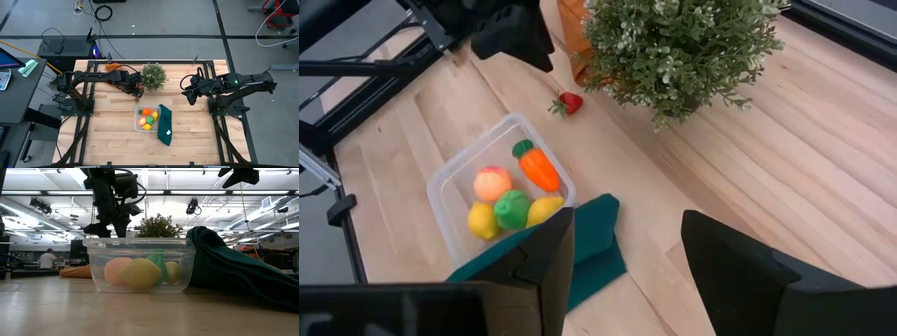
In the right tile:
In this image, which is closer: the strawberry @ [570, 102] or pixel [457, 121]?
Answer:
The strawberry @ [570, 102] is closer.
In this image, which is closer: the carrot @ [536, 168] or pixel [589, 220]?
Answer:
Pixel [589, 220] is closer.
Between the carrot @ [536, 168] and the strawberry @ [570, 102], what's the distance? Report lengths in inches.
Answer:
4.6 inches
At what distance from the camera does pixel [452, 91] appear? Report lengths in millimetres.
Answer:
It's 574 millimetres away.
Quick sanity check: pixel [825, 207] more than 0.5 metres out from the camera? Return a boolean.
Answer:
False
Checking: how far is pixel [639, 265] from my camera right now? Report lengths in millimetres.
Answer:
Looks like 356 millimetres.
